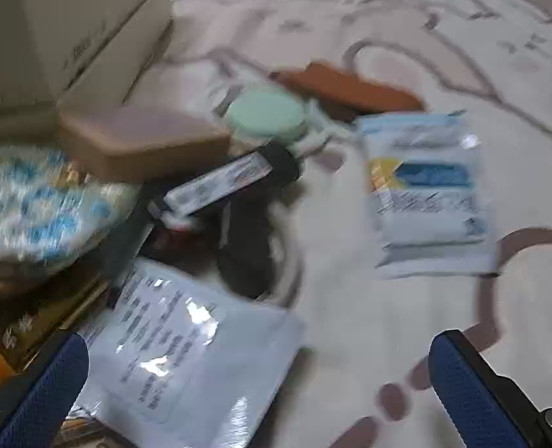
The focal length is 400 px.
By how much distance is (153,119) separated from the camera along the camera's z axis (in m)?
0.189

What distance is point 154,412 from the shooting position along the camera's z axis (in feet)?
0.375

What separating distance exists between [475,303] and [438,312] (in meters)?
0.020

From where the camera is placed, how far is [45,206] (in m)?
0.137

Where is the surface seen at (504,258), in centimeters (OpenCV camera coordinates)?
(11.4, 1.7, 17.7)

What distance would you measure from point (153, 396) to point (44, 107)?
14.9 centimetres

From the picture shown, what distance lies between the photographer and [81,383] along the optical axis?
0.099m

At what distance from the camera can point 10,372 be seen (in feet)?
0.363

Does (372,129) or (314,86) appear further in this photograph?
(314,86)

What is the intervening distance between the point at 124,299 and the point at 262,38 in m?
0.290

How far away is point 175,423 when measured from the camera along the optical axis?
11.2 centimetres

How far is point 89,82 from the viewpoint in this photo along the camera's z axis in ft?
0.672

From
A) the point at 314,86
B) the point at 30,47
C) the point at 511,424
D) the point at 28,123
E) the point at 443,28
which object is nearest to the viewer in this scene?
the point at 511,424

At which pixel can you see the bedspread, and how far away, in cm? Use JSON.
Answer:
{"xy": [483, 322], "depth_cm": 15.4}

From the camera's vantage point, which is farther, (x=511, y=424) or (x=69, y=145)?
(x=69, y=145)

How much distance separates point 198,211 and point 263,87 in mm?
140

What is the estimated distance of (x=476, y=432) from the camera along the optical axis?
3.12 inches

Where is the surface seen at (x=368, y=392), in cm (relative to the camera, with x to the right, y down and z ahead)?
(3.4, 6.2, 13.6)
